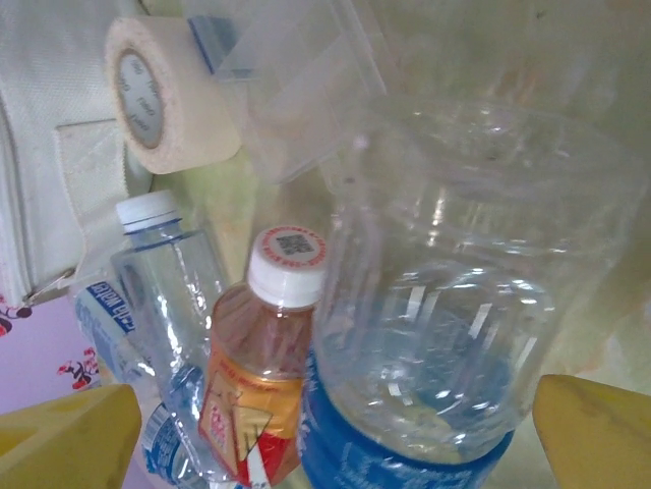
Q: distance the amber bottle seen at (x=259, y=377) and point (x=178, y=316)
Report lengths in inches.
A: 3.7
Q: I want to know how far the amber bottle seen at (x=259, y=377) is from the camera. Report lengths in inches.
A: 5.8
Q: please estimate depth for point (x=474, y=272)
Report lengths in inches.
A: 4.4
